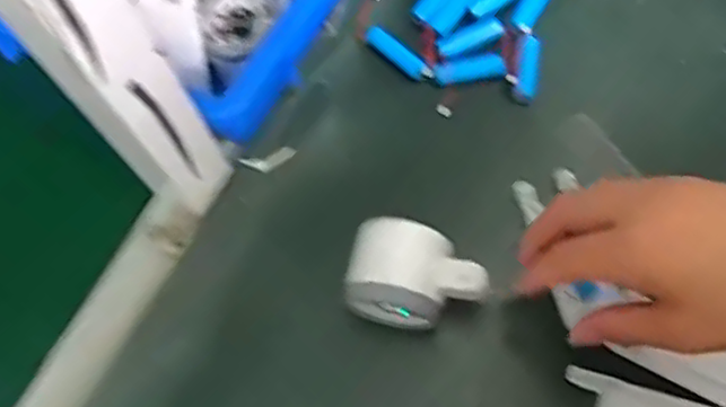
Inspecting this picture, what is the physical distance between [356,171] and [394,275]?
115 millimetres

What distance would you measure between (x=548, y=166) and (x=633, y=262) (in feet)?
0.661

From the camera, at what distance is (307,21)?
530 mm

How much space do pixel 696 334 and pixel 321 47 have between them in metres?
0.341

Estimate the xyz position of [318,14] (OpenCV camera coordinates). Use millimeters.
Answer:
(-33, -140, 540)

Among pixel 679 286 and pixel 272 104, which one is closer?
pixel 679 286

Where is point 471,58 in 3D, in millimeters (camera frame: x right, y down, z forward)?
(80, -107, 534)

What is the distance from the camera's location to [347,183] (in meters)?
0.531

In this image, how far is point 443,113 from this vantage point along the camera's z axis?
0.533 meters

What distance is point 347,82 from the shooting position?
541 mm

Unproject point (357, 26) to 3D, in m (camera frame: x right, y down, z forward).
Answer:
(-0.004, -0.137, 0.565)

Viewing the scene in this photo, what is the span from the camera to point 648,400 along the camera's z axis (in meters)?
0.439

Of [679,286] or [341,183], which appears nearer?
[679,286]

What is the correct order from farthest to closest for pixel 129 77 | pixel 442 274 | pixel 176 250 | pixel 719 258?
pixel 176 250, pixel 442 274, pixel 129 77, pixel 719 258

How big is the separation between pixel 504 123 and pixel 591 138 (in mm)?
63

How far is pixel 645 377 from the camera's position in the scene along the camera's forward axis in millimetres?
447

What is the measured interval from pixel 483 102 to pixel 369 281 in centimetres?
17.5

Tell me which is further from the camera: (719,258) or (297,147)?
(297,147)

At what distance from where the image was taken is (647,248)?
32.7 cm

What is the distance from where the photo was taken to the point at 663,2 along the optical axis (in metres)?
0.563

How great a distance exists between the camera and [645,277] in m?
0.328

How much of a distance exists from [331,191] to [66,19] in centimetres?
25.1

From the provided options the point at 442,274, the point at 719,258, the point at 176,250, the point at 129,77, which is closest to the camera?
the point at 719,258
